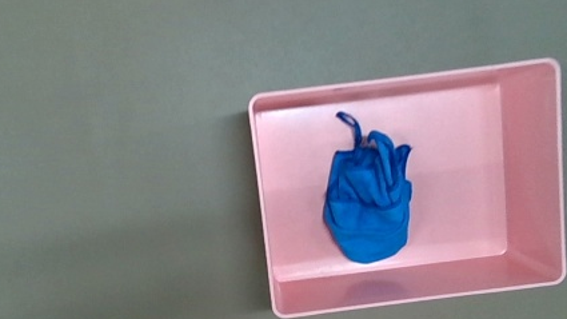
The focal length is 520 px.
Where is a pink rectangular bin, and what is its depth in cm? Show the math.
Position in the image: (482, 127)
Edge pixels: (261, 206), (561, 170)
Span in the image = √((561 - 261)² + (206 - 170)²) = 302 px
Real span ≈ 33.0 cm
Depth = focal length · real span / span in the image = 520 · 33.0 / 302 = 56.8 cm
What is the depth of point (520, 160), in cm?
59.8
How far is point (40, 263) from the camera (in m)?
0.66
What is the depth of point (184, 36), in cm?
61.4
